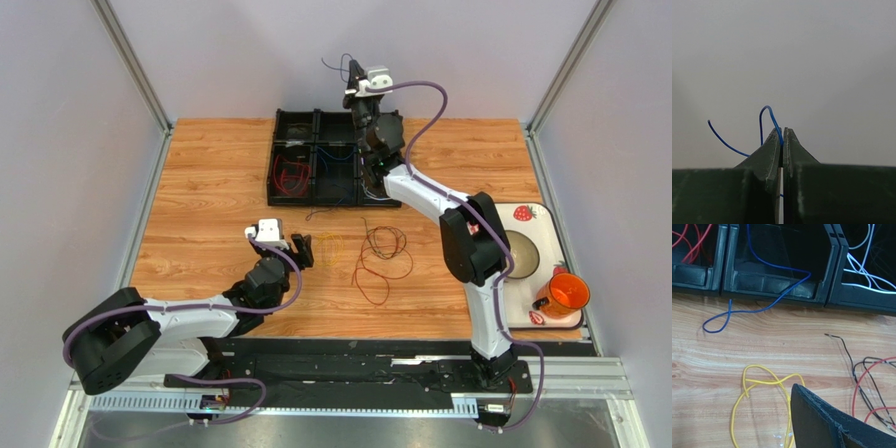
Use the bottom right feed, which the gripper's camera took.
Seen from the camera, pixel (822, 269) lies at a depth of 33.3 centimetres.
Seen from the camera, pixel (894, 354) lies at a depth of 38.9 centimetres.
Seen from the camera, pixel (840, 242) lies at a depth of 32.9 centimetres.
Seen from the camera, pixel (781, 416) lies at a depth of 27.6 centimetres.
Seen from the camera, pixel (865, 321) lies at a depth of 40.3 centimetres.
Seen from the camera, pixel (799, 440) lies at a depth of 12.9 centimetres.
